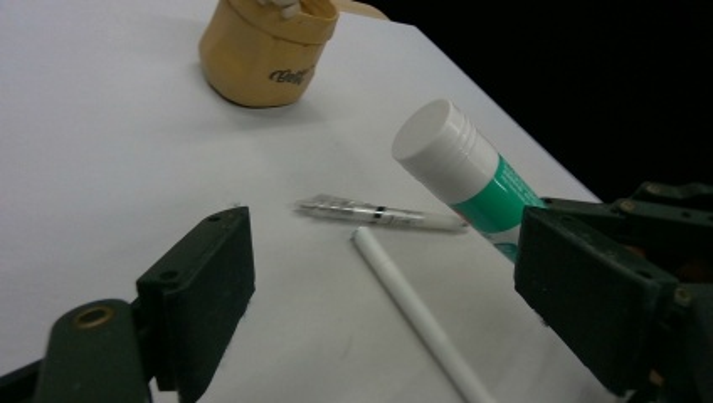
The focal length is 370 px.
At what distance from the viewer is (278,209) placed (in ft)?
0.729

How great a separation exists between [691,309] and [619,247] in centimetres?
1.7

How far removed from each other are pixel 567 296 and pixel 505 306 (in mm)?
198

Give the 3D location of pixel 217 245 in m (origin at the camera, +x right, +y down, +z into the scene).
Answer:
(-0.029, 0.009, 0.077)

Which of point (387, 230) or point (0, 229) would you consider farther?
point (387, 230)

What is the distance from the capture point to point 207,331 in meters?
0.071

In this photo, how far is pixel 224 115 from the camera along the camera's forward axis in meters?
0.254

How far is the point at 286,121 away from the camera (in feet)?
0.926

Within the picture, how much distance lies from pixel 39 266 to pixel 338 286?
134mm

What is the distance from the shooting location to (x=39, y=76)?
0.203 m

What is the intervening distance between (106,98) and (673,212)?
0.982 ft

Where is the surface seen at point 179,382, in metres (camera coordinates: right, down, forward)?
(-0.033, 0.034, 0.067)

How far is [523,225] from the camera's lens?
0.310 ft

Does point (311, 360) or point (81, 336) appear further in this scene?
point (311, 360)

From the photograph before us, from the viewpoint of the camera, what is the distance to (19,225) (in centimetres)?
15.0

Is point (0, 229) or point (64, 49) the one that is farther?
point (64, 49)

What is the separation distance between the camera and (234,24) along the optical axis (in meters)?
0.233
